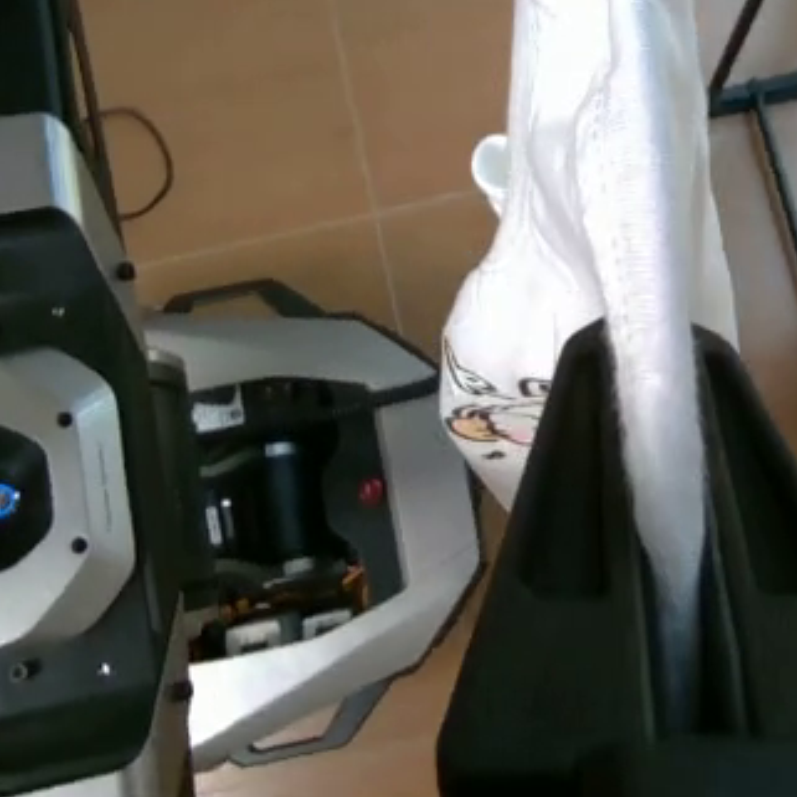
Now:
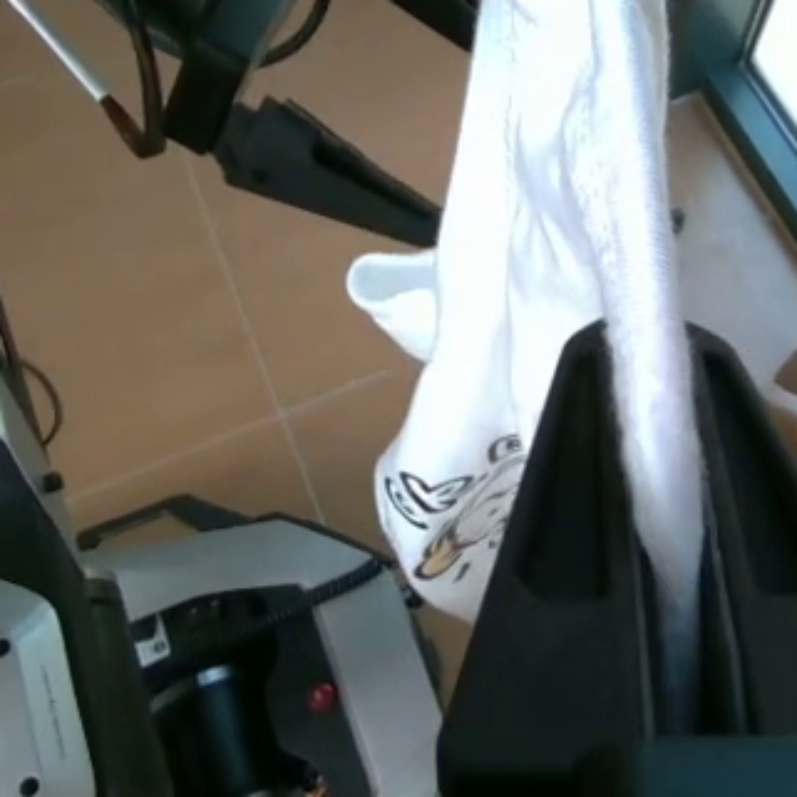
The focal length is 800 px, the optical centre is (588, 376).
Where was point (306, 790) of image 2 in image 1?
[348, 563]
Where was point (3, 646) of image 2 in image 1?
[66, 419]
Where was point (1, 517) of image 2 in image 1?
[74, 298]
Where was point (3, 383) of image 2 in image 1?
[84, 167]
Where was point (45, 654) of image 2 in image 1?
[102, 432]
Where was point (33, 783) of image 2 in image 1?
[82, 542]
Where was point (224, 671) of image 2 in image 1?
[289, 448]
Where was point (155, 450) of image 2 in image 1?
[253, 227]
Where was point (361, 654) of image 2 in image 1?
[411, 459]
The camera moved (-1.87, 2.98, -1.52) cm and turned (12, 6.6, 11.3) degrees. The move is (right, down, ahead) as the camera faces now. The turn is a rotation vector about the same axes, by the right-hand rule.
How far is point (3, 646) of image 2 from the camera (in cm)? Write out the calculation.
Same point in image 1: (66, 419)
Lens distortion: too large to triangulate
Estimated depth ≈ 36.3 cm
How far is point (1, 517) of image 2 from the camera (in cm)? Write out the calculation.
Same point in image 1: (74, 298)
Lens distortion: too large to triangulate
Estimated depth ≈ 39.6 cm
